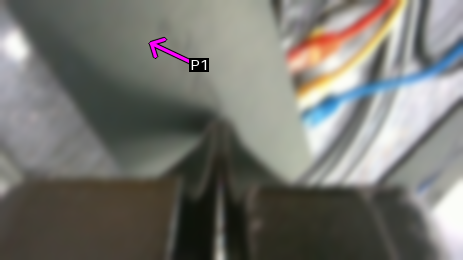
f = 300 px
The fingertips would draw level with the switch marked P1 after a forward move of 14 millimeters.
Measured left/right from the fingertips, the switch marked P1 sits 29 millimeters to the left.
